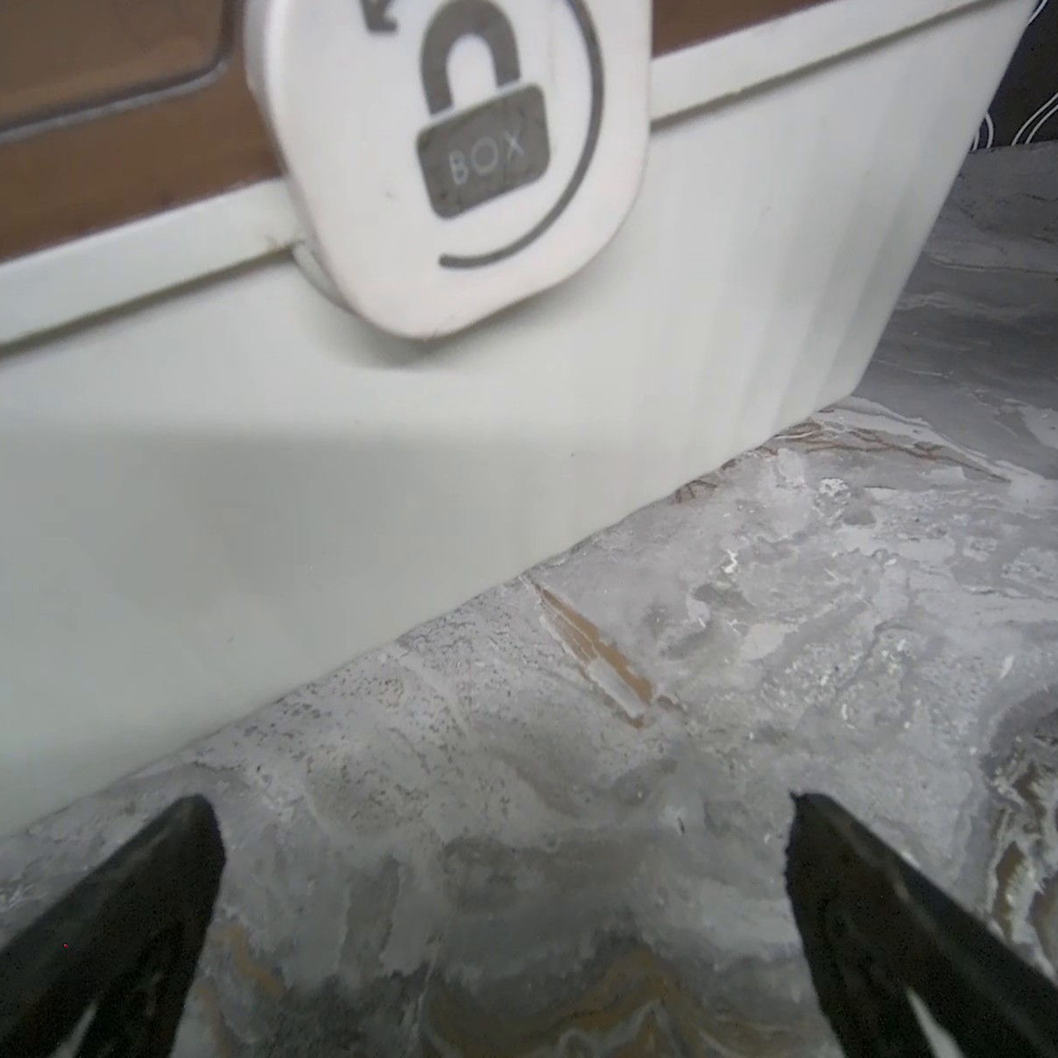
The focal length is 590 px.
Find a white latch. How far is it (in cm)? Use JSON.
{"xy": [458, 119], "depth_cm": 7.4}
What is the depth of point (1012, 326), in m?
0.246
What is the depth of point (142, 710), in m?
0.145
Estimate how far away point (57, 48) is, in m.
0.063
